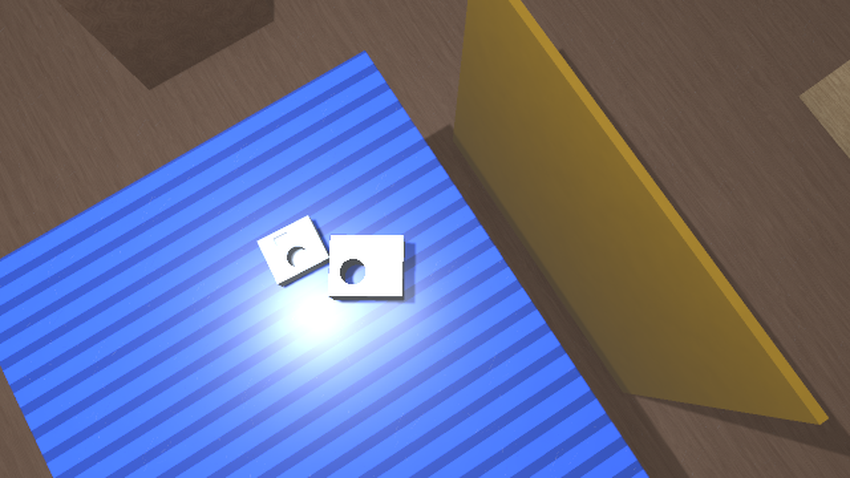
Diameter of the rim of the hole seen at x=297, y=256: 4.1 centimetres
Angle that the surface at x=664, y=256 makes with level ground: 90°
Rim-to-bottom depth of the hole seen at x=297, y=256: 3.2 centimetres
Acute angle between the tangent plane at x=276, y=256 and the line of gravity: 90°
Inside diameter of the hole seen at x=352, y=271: 4.9 centimetres
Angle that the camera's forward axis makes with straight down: 12°
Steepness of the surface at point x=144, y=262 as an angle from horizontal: 0°
